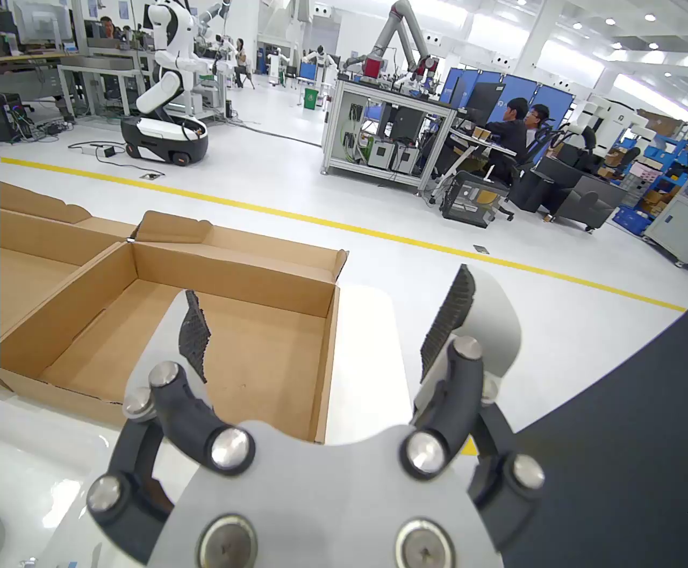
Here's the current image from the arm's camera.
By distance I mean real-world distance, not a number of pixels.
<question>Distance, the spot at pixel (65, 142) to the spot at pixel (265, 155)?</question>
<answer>Measured point to point, the spot at pixel (65, 142) and the spot at pixel (265, 155) are 1.92 meters apart.</answer>
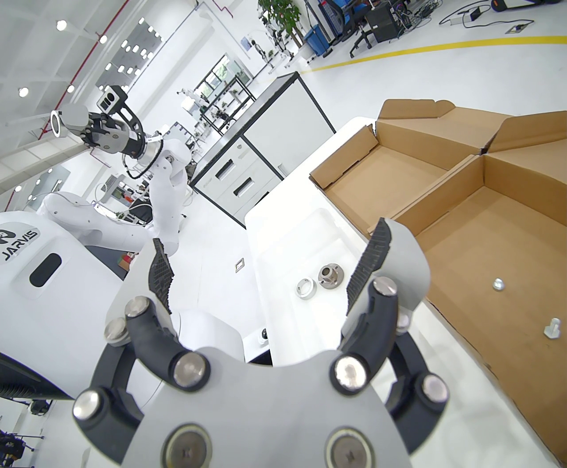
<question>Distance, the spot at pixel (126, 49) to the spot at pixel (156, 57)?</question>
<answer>Measured point to point, the spot at pixel (126, 49) and the spot at pixel (156, 57) are 0.67 meters apart.</answer>
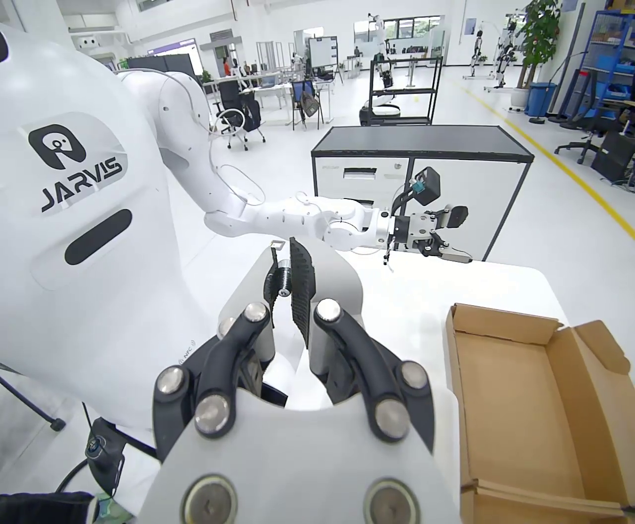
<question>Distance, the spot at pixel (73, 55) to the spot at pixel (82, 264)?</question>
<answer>Measured point to point, the spot at pixel (73, 55) and the spot at pixel (82, 264) are 0.19 meters apart.</answer>
